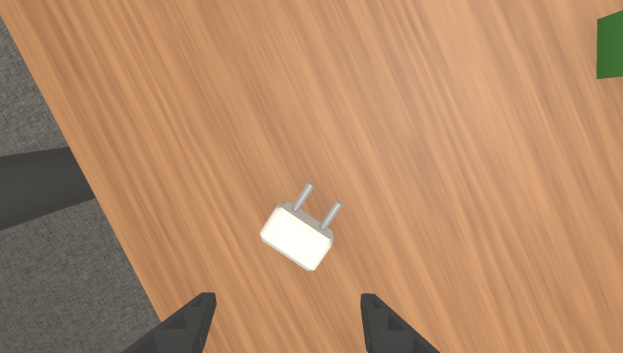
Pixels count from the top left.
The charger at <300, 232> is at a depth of 229 mm.
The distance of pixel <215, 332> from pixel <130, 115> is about 150 mm.
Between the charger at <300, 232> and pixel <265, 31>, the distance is 115 mm.
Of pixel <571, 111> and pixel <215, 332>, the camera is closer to pixel <571, 111>.
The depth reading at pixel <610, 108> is 216 mm.
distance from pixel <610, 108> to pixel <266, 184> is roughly 191 mm
